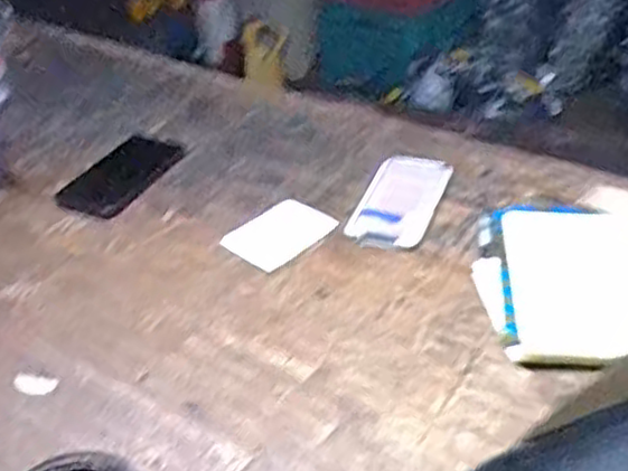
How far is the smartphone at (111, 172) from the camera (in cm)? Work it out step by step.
Edges: (75, 212), (169, 141)
Physical size across the line of sight ≈ 14.4 cm
Apparent size = √((169 − 75)² + (212 − 141)²) = 118 px
Focal length ≈ 780 px
Depth = focal length × physical size ÷ apparent size = 780 × 14.4 ÷ 118 = 95.2 cm
